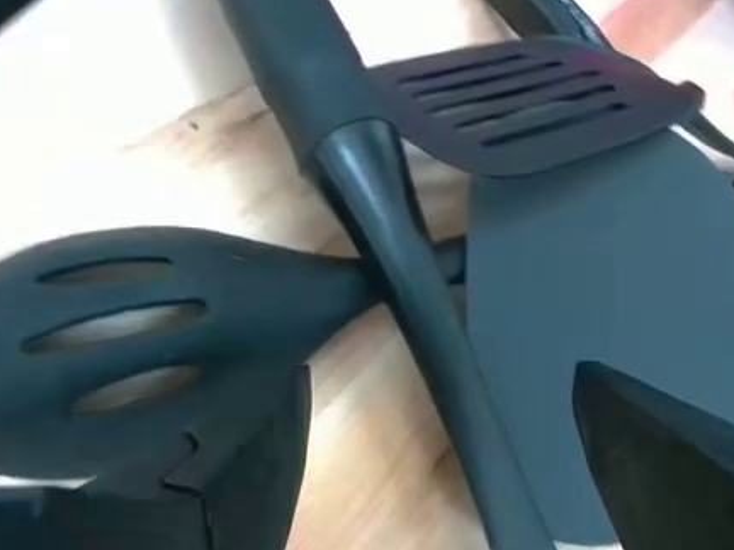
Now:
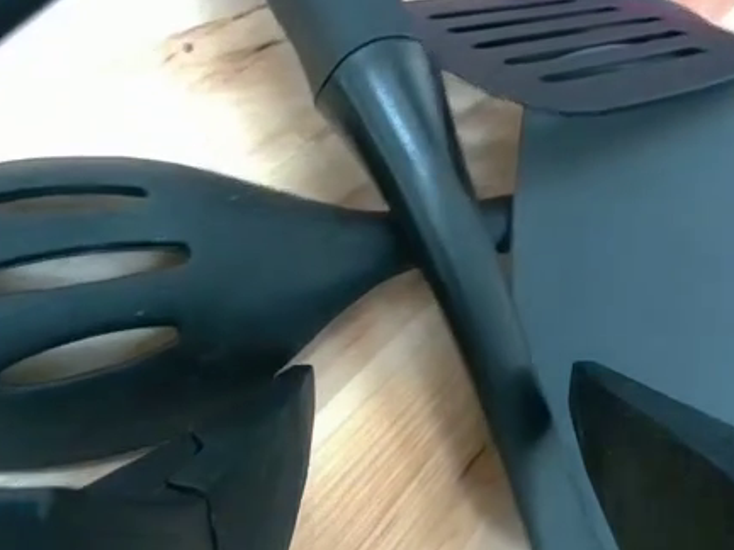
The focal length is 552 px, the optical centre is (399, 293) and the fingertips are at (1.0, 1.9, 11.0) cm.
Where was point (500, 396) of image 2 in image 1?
[456, 404]
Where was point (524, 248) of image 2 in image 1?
[474, 283]
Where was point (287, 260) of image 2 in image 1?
[281, 305]
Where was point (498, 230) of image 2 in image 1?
[454, 266]
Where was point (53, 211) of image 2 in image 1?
[102, 280]
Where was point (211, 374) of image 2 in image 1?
[225, 400]
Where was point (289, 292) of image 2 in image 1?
[283, 331]
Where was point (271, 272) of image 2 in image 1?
[268, 316]
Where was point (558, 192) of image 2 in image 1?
[505, 235]
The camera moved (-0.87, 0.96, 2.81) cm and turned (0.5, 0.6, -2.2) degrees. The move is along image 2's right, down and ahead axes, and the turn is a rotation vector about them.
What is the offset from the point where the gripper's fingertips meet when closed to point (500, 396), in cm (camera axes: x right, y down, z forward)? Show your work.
In image 1: (456, 404)
Lens distortion: small
Without the rotation = (456, 404) rotated by (-0.5, -0.6, 2.2) degrees = (446, 411)
Parallax in x = 446 - 500 = -54 px
Pixels from centre = 446 - 399 = 47 px
Depth = (focal length · move right - pixels from centre · move ahead) / parallax = (552 · (-0.87) - 47 · 2.81) / (-54) = (-480.24 - 132.07) / (-54) = -612.31 / (-54) = 11.3 cm
Right of the camera = (x - centre x) · depth / focal length = (500 - 399) · 11.3 / 552 = 2.1 cm
Down from the camera = (y - centre y) · depth / focal length = (396 - 293) · 11.3 / 552 = 2.1 cm
From the fingertips = (right, down, depth) - fingertips = (2.1, 2.1, 11.3) - (1.0, 1.9, 11.0) = (1.1, 0.2, 0.3) cm
If I closed now, would that point be between the fingertips? yes
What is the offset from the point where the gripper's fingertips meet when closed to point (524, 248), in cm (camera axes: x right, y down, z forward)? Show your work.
In image 1: (474, 283)
Lens distortion: small
Without the rotation = (474, 283) rotated by (-0.5, -0.6, 2.2) degrees = (468, 291)
Parallax in x = 468 - 524 = -56 px
Pixels from centre = 468 - 399 = 69 px
Depth = (focal length · move right - pixels from centre · move ahead) / parallax = (552 · (-0.87) - 69 · 2.81) / (-56) = (-480.24 - 193.89) / (-56) = -674.13 / (-56) = 12.0 cm
Right of the camera = (x - centre x) · depth / focal length = (524 - 399) · 12.0 / 552 = 2.7 cm
Down from the camera = (y - centre y) · depth / focal length = (248 - 293) · 12.0 / 552 = -1.0 cm
From the fingertips = (right, down, depth) - fingertips = (2.7, -1.0, 12.0) - (1.0, 1.9, 11.0) = (1.7, -2.9, 1.0) cm
If I closed now, would that point be between the fingertips? no
